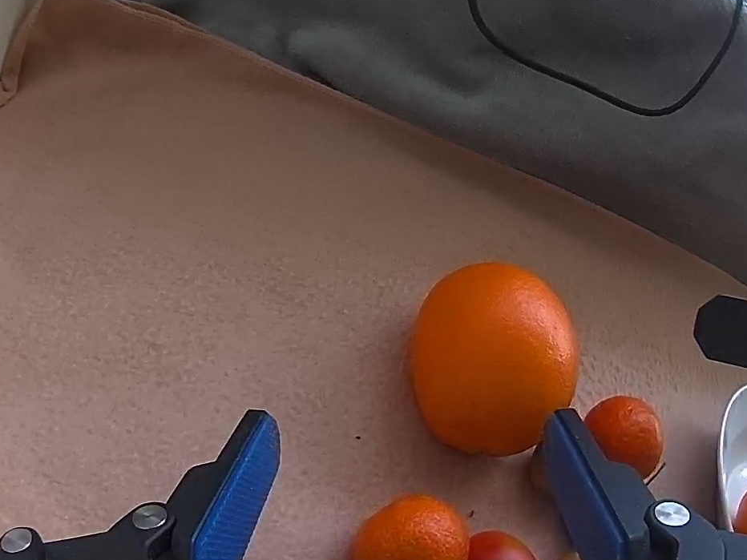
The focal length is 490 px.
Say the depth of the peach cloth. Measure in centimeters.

18.1 cm

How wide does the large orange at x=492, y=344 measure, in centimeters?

6.1 cm

